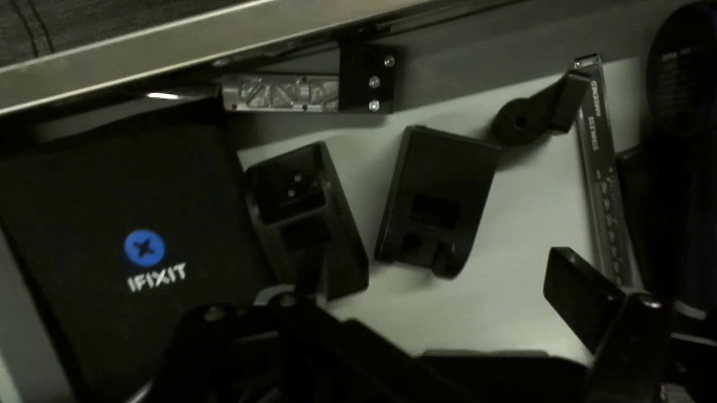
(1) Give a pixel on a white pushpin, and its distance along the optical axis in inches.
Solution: no white pushpin in view
